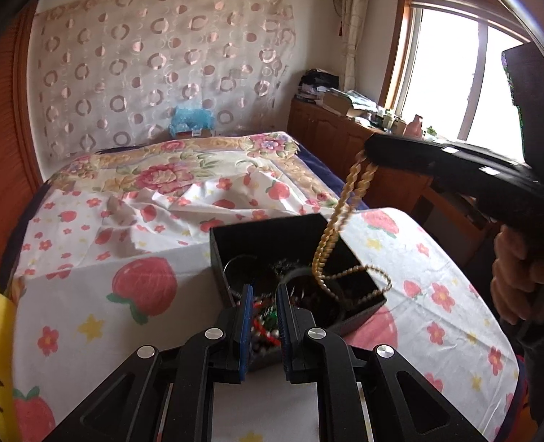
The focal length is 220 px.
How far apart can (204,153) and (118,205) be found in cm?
56.3

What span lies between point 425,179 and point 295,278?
1.247 meters

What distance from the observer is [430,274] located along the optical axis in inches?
11.16

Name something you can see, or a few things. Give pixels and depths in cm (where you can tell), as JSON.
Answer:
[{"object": "cluttered wooden cabinet", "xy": [338, 123], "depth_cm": 157.2}, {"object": "black open box", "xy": [276, 242], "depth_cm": 24.2}, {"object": "long pale bead necklace", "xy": [352, 195]}]

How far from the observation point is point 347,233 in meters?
0.323

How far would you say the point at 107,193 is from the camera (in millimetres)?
725

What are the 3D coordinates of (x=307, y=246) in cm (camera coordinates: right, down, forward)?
(4.1, 3.0, 25.6)

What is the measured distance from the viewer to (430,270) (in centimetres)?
29.0

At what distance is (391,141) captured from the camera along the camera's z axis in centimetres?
10.2

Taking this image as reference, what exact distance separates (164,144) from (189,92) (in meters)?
0.801

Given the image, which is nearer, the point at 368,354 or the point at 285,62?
the point at 368,354

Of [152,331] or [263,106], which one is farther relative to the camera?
[263,106]

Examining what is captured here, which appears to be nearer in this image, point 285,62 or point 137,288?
point 137,288

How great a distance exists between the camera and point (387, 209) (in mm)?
410

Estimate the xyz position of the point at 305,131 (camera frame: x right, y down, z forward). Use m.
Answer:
(0.311, -0.837, 1.952)

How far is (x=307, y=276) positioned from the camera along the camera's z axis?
8.60 inches

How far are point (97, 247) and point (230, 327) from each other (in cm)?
61.2

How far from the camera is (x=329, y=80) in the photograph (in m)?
1.727
